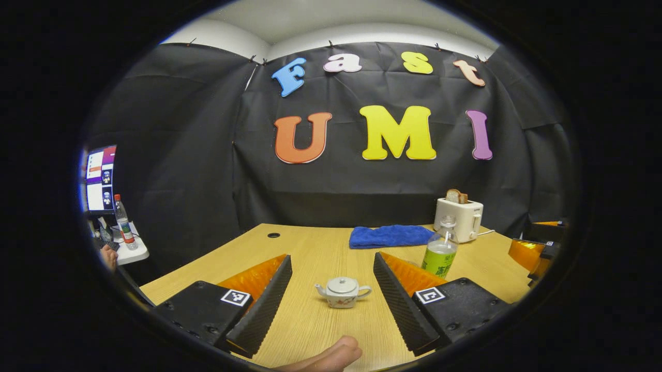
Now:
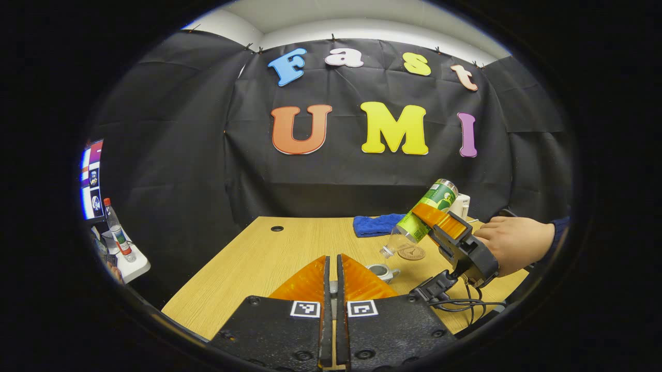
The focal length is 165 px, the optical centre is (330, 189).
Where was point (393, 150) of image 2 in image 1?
[396, 155]
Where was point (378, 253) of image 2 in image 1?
[365, 267]
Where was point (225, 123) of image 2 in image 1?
[233, 134]
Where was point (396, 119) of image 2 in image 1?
[398, 122]
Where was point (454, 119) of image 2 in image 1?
[464, 118]
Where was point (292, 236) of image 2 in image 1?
[286, 243]
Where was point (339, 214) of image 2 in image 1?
[340, 224]
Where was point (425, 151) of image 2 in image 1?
[432, 155]
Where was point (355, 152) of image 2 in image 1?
[355, 159]
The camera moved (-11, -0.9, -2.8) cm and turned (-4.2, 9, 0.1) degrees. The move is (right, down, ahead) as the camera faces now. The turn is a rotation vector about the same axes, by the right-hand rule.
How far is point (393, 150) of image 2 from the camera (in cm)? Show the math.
In image 1: (396, 155)
Lens distortion: too large to triangulate
Estimated depth: about 69.6 cm
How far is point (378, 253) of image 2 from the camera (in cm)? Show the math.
In image 1: (365, 267)
Lens distortion: too large to triangulate
Estimated depth: about 43.3 cm
